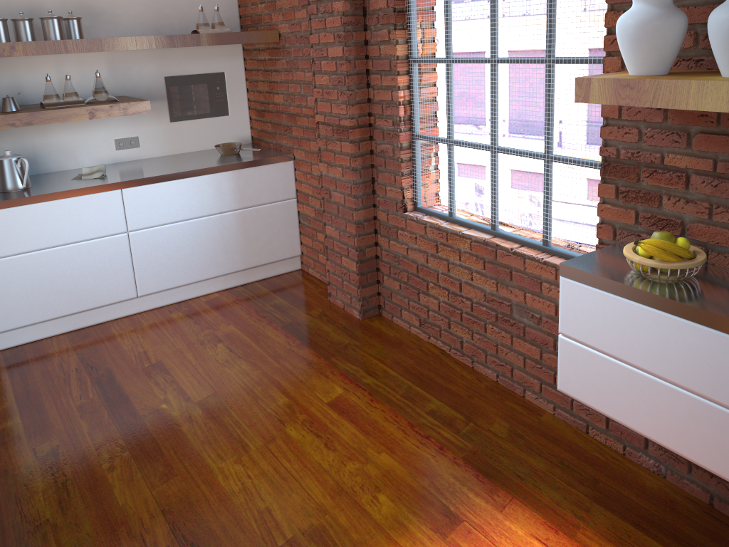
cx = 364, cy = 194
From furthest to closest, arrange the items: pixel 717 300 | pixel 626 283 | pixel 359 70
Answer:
1. pixel 359 70
2. pixel 626 283
3. pixel 717 300

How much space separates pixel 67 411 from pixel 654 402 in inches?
100

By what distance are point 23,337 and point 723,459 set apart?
3557mm

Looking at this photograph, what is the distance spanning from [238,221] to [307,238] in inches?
19.9

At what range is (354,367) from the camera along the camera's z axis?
3198mm

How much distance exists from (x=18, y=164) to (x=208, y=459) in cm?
218

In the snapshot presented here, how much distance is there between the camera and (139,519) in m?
2.25

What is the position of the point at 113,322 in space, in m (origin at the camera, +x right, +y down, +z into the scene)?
(-1.56, 0.79, 3.90)

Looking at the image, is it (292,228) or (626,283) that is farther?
(292,228)

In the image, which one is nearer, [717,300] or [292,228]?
[717,300]

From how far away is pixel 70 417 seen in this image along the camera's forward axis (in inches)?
114

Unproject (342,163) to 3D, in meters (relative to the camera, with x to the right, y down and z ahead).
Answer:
(-0.12, -0.18, 3.58)

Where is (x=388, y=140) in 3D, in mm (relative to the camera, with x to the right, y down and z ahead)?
(129, -293, 3399)

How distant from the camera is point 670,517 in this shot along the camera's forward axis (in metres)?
2.12

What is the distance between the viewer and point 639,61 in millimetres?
1812

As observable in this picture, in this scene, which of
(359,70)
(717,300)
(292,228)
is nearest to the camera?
(717,300)

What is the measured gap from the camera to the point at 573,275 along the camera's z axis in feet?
6.73

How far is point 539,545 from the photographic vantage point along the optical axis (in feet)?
6.69

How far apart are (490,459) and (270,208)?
2432 mm

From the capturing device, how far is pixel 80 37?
12.6ft

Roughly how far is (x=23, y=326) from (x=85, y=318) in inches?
13.2

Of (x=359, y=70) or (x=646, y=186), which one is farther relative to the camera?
(x=359, y=70)

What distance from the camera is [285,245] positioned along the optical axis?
450cm
